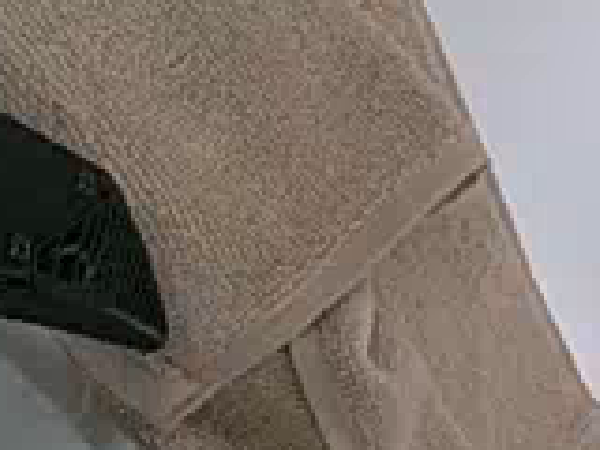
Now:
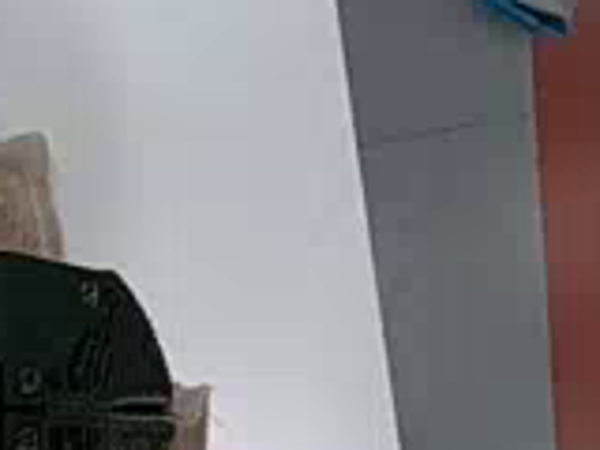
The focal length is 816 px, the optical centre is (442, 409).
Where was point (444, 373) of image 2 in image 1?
hidden
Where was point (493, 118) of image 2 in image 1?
out of view
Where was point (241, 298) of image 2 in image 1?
out of view
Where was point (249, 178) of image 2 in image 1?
out of view
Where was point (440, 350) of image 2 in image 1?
hidden
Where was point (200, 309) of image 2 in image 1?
out of view
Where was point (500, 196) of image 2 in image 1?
out of view
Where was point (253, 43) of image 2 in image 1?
out of view
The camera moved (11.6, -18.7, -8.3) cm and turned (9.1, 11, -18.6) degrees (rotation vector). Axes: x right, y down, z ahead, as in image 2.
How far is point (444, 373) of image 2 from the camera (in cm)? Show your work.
In image 1: hidden, so can't triangulate
Depth by eye ≈ 190.4 cm
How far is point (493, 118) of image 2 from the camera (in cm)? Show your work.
In image 1: out of view, so can't triangulate
Depth by eye ≈ 190.1 cm
